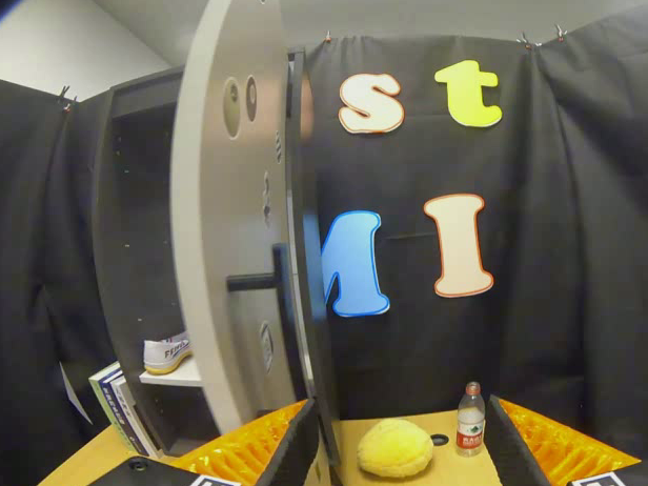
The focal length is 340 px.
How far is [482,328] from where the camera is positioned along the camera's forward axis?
2.613 feet

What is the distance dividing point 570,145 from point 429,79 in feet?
1.442

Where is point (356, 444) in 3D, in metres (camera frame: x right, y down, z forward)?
(0.048, 0.552, 0.698)

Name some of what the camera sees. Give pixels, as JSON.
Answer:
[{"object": "tall white cabinet door", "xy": [230, 194]}]

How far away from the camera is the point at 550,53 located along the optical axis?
0.695 meters

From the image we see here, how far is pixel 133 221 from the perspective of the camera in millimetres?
639

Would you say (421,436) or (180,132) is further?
(421,436)

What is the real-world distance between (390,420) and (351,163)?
718 millimetres

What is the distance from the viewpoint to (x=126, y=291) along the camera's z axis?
1.928 feet

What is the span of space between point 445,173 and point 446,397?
694mm

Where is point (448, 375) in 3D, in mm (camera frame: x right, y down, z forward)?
(318, 404, 809)

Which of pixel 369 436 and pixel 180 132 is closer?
pixel 180 132

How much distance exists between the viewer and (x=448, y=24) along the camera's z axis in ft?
2.743

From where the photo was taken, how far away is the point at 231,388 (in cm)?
15.6

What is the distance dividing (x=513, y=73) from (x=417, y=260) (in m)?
0.699

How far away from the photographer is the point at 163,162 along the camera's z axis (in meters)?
0.775

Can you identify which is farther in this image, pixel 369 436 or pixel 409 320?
pixel 409 320

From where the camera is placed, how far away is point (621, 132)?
531 millimetres
